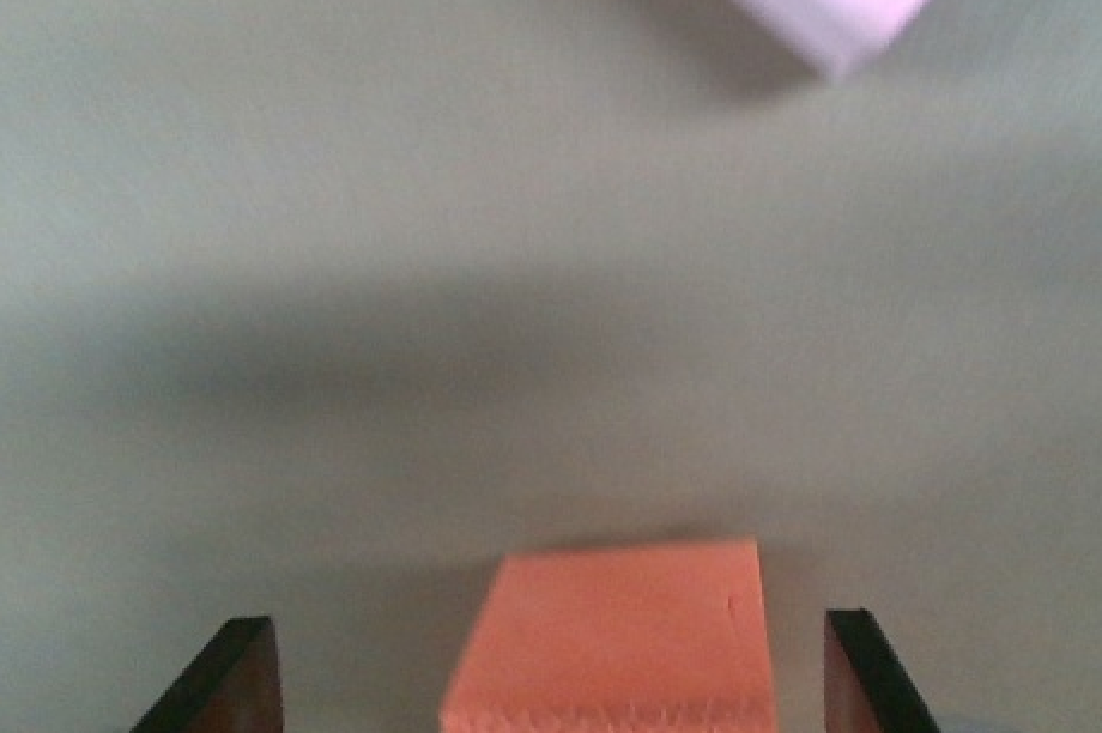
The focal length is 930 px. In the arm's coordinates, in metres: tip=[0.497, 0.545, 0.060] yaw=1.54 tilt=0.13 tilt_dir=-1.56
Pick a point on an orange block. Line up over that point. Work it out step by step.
Orange block: pixel (607, 715)
Going straight down, the gripper lands at: (601, 508)
Gap right in the picture ≈ 0.010 m
Gap up in the picture ≈ -0.012 m
Picture right, in the arm's axes = (cos(yaw), sin(yaw)) = (cos(1.54), sin(1.54)) = (0.031, 1.000)
Picture up, in the arm's axes = (-sin(yaw), cos(yaw)) = (-1.000, 0.031)
Move = gap right × picture right + gap up × picture up = 0.010 × (0.031, 1.000) + (-0.012) × (-1.000, 0.031) = (0.012, 0.010) m
New position = tip + move = (0.497, 0.545) + (0.012, 0.010) = (0.509, 0.555) m
Distance to move = √(0.012² + 0.010²) = 0.016 m
Lined up already (within 0.02 m)? 0.016 < 0.02, so yes
